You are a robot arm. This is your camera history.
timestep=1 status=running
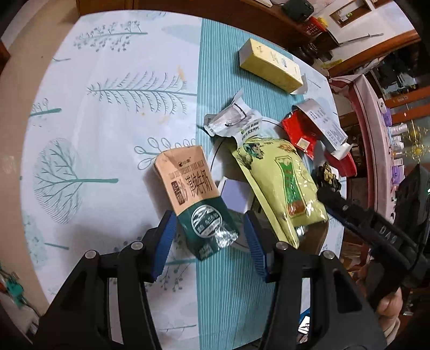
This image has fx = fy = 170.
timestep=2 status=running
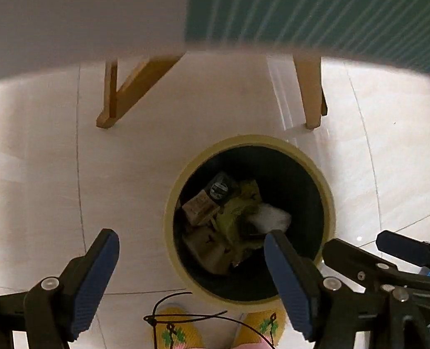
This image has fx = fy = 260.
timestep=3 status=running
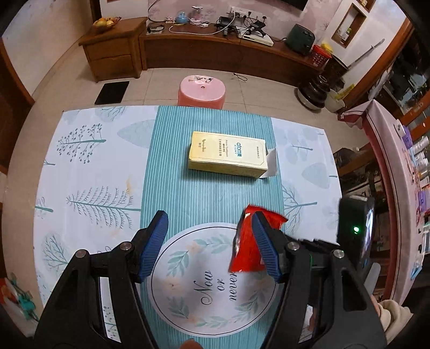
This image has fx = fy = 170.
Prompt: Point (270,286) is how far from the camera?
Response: 8.5 inches

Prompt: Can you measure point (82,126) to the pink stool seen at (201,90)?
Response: 29.4 inches

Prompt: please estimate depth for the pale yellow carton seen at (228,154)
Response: 9.5 inches

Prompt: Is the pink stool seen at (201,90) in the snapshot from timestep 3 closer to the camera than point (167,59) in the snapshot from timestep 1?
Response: no

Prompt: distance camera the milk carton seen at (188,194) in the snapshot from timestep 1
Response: 6.2 inches

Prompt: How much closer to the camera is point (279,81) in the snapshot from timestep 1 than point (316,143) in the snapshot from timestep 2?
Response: 16.0 inches

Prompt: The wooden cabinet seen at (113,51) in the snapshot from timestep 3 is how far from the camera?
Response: 36.2 inches

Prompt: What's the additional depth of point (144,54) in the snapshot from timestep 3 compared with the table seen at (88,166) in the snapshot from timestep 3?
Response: 33.2 inches

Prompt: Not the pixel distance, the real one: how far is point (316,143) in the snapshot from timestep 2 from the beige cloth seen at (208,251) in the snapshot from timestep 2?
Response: 16.1 inches

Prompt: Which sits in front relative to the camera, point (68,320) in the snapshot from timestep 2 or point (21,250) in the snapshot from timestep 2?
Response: point (68,320) in the snapshot from timestep 2

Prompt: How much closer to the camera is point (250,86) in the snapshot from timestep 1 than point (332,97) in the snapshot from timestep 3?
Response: 47.6 inches

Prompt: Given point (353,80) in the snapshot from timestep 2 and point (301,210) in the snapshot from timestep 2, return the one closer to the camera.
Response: point (301,210) in the snapshot from timestep 2

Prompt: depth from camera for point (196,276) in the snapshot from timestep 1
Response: 7.2 inches

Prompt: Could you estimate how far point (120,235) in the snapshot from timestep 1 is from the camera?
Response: 6.2 inches

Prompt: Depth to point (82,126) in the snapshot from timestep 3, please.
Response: 10.4 inches

